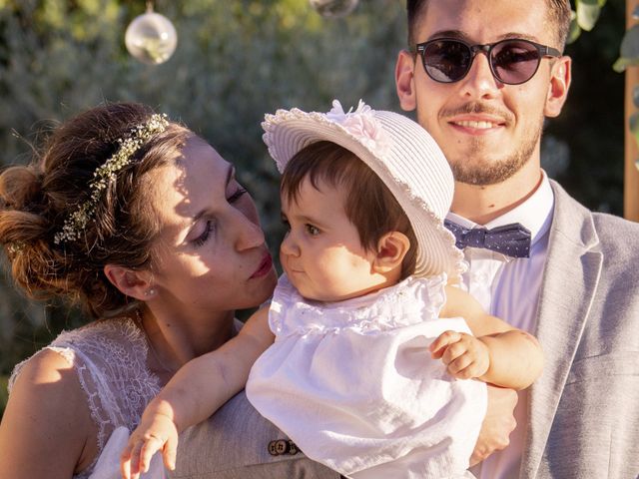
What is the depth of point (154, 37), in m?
5.375
